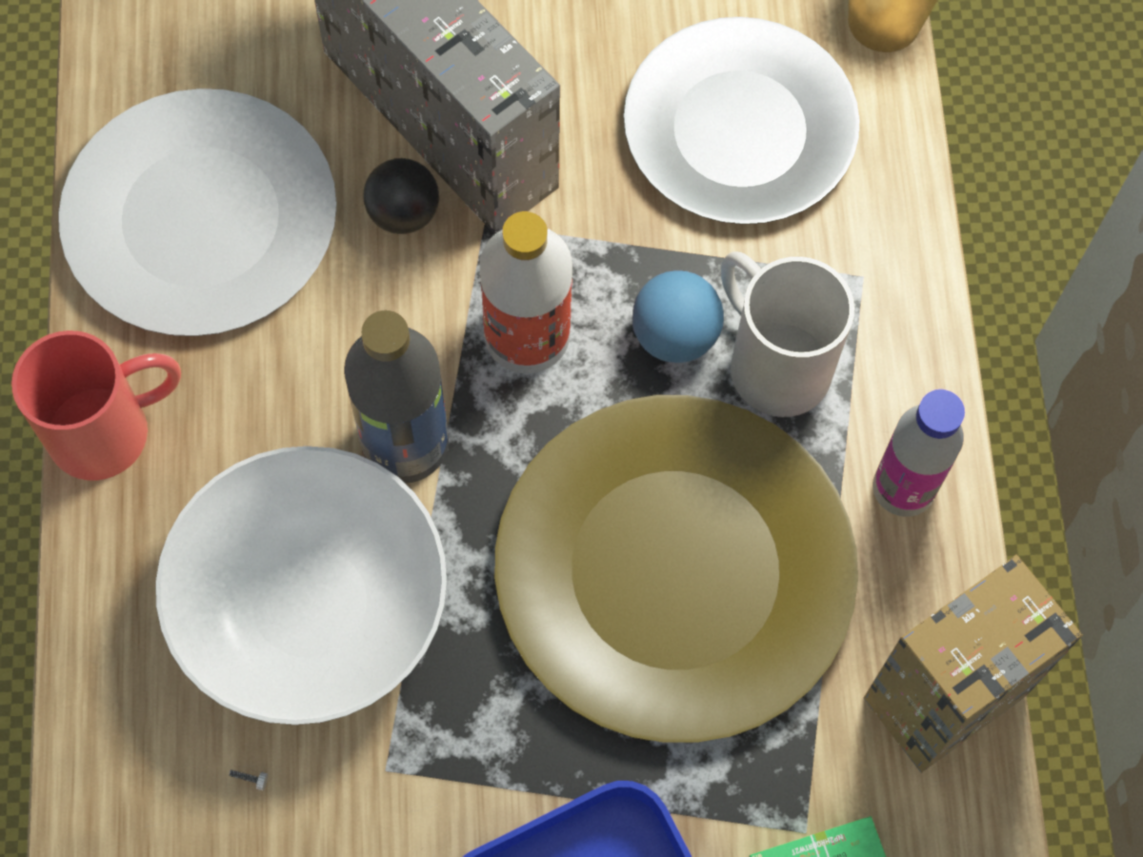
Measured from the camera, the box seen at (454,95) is 4.6 feet away.
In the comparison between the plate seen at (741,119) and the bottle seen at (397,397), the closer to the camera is the bottle.
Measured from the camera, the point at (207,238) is 5.0 feet away.
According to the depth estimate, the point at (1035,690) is 7.4 feet from the camera.
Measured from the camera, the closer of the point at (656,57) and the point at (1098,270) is the point at (656,57).
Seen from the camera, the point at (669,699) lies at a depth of 4.5 feet.
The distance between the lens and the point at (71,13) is 5.2 feet.
